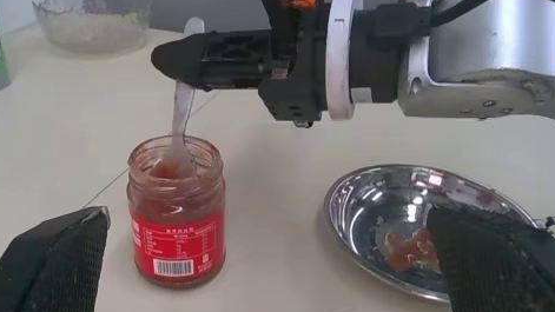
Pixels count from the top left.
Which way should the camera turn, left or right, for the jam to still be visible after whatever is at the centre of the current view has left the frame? left
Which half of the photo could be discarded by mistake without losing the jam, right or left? right
